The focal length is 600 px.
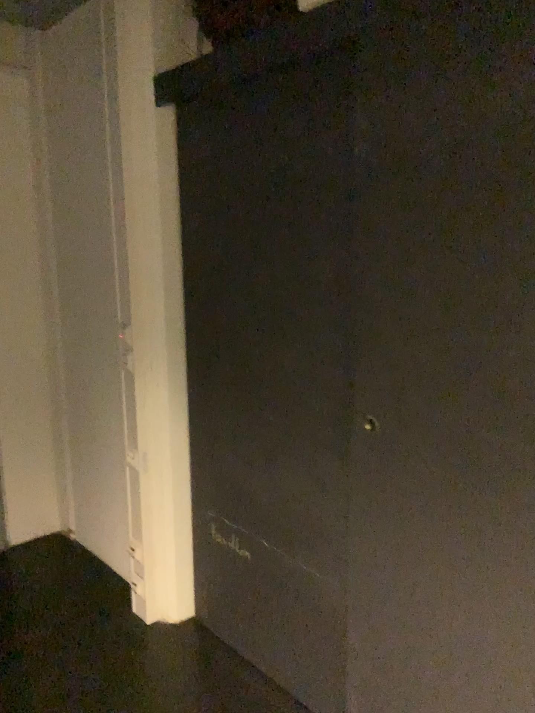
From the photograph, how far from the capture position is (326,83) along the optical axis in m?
1.58

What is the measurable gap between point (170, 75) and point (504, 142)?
1250 mm

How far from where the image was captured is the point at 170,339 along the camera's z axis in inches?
89.1

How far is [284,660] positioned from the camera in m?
2.05

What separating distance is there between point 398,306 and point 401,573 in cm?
69

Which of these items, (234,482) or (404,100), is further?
(234,482)

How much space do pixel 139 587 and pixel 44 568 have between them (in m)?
0.72

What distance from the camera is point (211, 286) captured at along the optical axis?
2115mm

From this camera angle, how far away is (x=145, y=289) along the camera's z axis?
2.26 metres

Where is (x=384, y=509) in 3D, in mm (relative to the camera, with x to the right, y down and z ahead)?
(311, 424, 1574)

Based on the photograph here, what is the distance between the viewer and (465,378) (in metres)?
1.34

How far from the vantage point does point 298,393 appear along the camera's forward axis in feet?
6.00

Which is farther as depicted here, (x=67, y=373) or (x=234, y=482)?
(x=67, y=373)

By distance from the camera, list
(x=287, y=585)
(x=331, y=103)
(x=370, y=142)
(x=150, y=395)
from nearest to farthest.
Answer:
(x=370, y=142) < (x=331, y=103) < (x=287, y=585) < (x=150, y=395)

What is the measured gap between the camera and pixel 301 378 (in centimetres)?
181

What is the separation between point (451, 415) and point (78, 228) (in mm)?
2014

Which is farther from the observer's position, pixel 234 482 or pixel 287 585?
pixel 234 482

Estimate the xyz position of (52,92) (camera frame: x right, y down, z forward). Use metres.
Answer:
(-0.98, -1.18, 2.75)

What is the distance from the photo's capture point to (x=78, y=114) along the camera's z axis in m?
2.62

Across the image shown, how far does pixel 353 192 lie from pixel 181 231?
0.87 metres

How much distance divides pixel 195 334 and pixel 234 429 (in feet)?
1.28

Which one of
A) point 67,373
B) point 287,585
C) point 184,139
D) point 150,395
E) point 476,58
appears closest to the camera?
point 476,58

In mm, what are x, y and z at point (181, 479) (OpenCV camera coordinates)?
(-337, 516, 2365)
